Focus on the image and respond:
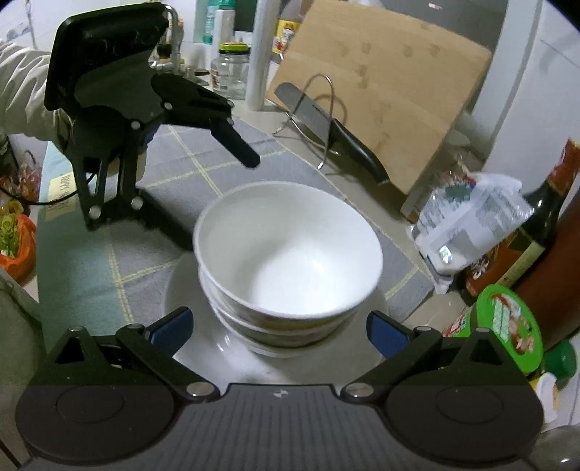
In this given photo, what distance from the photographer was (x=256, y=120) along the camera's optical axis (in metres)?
0.533

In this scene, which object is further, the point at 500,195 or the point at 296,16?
the point at 296,16

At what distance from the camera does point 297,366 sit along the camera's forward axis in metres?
0.204

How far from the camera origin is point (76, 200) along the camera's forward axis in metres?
0.300

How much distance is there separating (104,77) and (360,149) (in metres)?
0.318

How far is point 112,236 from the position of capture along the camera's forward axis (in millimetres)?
272

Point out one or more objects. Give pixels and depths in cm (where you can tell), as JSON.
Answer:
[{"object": "wire rack", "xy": [326, 120]}, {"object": "jar", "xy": [230, 69], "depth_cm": 54.8}, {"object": "dark bottle", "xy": [537, 225]}, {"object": "plates", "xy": [225, 348], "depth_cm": 21.4}]

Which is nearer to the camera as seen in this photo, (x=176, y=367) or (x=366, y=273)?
(x=176, y=367)

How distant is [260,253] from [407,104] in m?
0.302

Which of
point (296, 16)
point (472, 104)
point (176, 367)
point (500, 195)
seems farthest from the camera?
point (296, 16)

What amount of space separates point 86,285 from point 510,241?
451 mm

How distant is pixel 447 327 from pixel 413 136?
24.4cm

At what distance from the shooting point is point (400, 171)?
329 millimetres

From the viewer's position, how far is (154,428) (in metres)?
0.040

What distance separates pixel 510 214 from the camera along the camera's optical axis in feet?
0.658

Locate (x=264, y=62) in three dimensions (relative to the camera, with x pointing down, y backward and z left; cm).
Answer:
(-40.4, -48.4, 3.5)

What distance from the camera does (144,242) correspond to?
0.274 metres

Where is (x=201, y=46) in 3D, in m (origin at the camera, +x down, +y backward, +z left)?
(-0.770, -0.784, 0.305)
